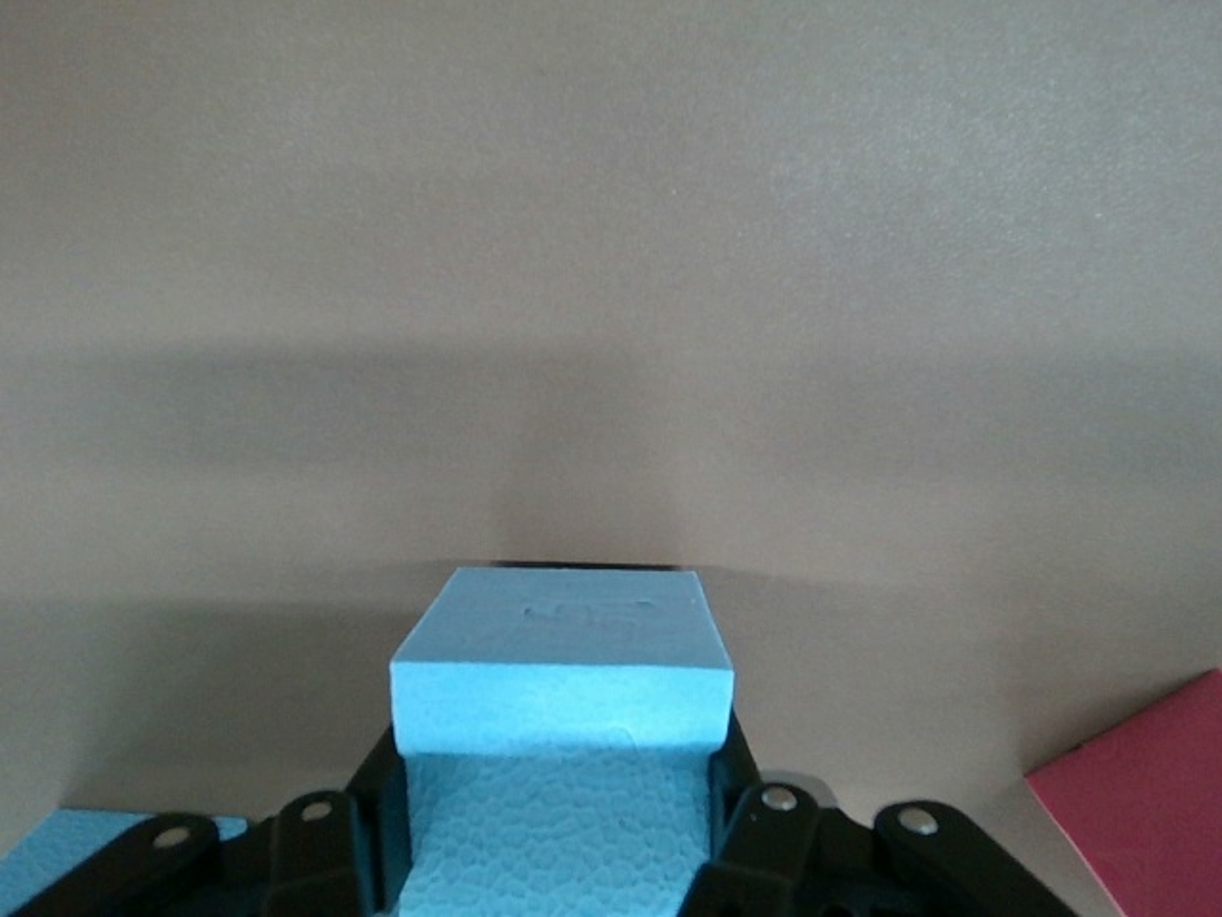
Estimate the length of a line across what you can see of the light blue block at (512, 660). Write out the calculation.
Actual span ≈ 5.8 cm
Endpoints: (391, 662), (727, 658)
Apparent span = √((727 − 391)² + (662 − 658)²) = 336 px
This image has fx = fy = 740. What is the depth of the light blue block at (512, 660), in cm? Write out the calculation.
Distance = focal length × actual span / apparent span = 740 × 5.8 / 336 = 12.8 cm
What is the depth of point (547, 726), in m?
0.126
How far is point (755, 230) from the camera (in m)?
0.170
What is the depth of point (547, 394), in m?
0.181
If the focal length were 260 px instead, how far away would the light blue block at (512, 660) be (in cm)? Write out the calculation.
Distance = focal length × actual span / apparent span = 260 × 5.8 / 336 = 4.5 cm
